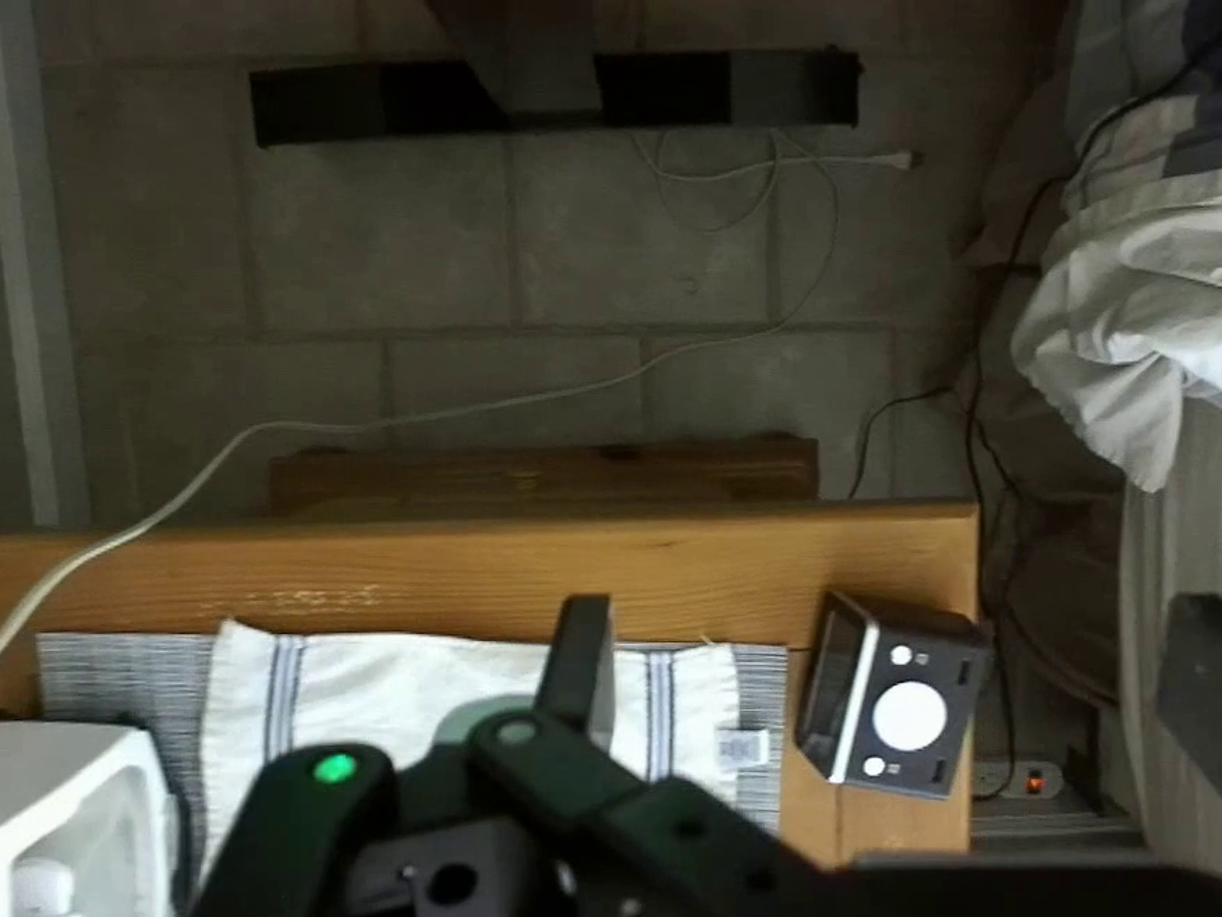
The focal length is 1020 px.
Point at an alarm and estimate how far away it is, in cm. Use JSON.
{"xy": [910, 718], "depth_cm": 56.2}
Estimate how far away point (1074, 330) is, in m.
0.793
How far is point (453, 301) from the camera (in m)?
1.230
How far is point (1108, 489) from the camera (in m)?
1.028
